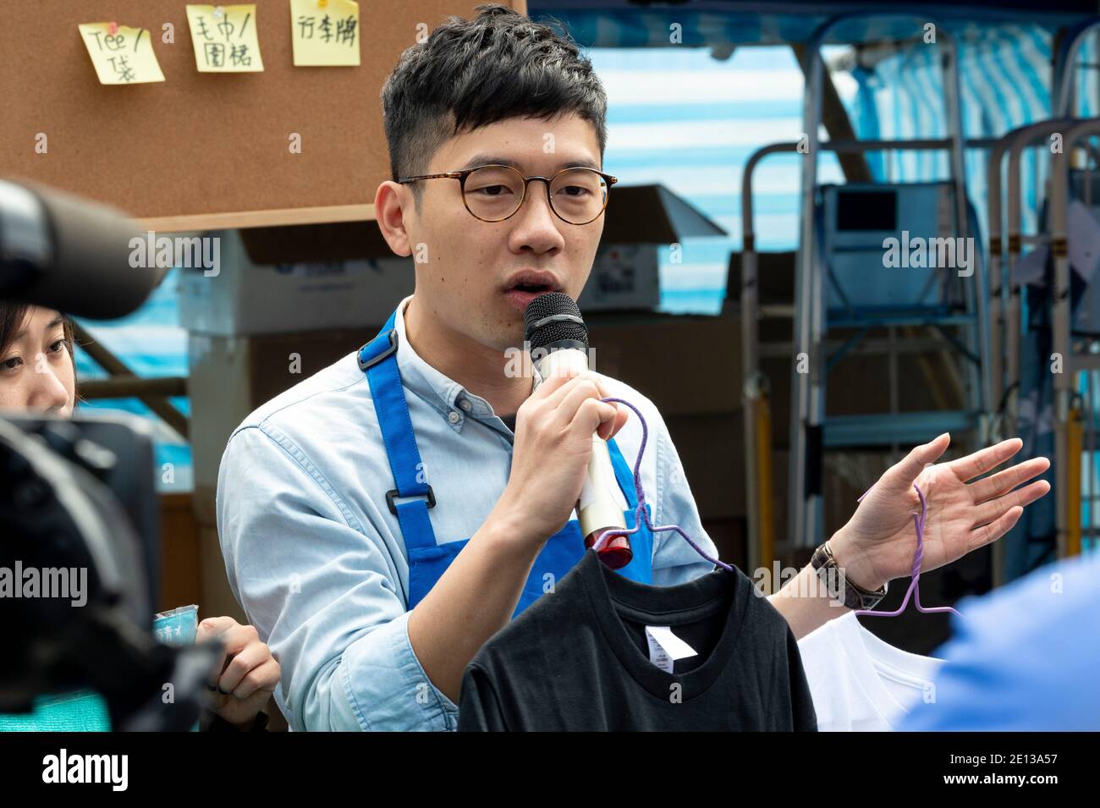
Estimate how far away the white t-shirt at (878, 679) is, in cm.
119.1
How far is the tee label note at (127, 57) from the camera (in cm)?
150.6
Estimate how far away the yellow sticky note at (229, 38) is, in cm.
154.6
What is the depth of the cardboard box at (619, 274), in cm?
302.3
